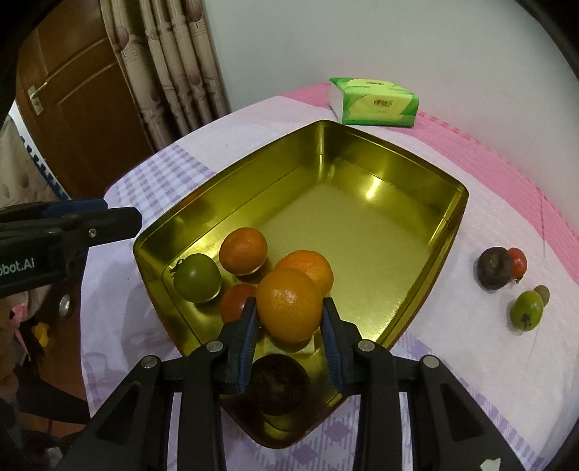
<question>From where the camera sits, does the surface at (126, 178) lie nearer than the surface at (120, 273)? Return JSON.</question>
<answer>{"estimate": false}</answer>
<question>From where the camera sits, does the surface at (175, 228) lie nearer than the surface at (182, 131)? Return JSON.</question>
<answer>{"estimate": true}</answer>
<question>From where the camera sits, does the surface at (331, 275) lie nearer than the surface at (459, 138)? Return JSON.</question>
<answer>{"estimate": true}</answer>
<question>Can you estimate how far the surface at (182, 131) is from the surface at (126, 178)? I need it in centimeters. Return JSON.</question>
<answer>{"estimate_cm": 74.4}</answer>
<question>So how far away from us is the surface at (464, 266) in this picture? I need it in centimeters. Return JSON.</question>
<answer>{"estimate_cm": 15.3}</answer>
<question>Give the 3D distance separating the surface at (459, 138) and the surface at (120, 273). I need it in centimeters. Return JSON.</question>
<answer>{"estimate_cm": 53.9}</answer>
